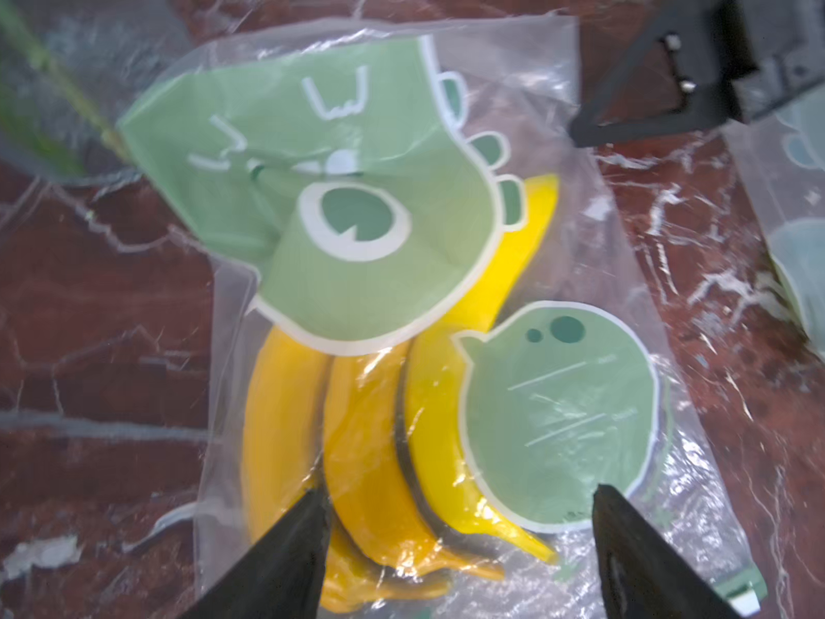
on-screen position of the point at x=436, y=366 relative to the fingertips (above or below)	above
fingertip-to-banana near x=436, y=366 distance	71 mm
